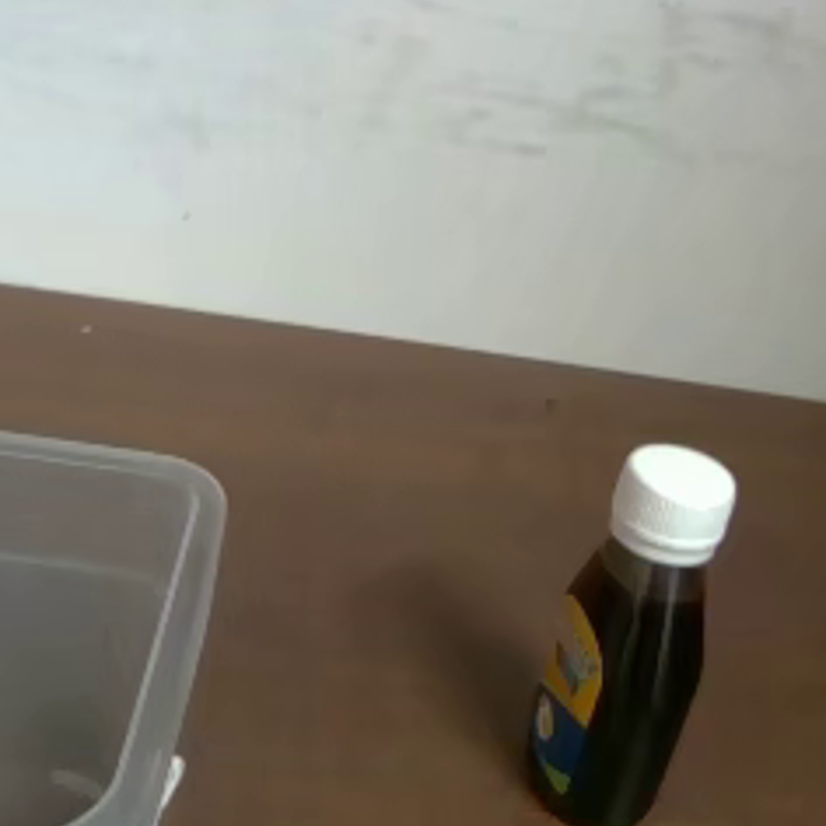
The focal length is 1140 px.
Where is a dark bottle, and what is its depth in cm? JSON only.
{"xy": [617, 694], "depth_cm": 31.3}
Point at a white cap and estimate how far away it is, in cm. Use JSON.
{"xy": [680, 488], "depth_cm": 29.4}
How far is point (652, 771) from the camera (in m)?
0.329
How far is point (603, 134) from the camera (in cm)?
59.3
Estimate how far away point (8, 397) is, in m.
0.514
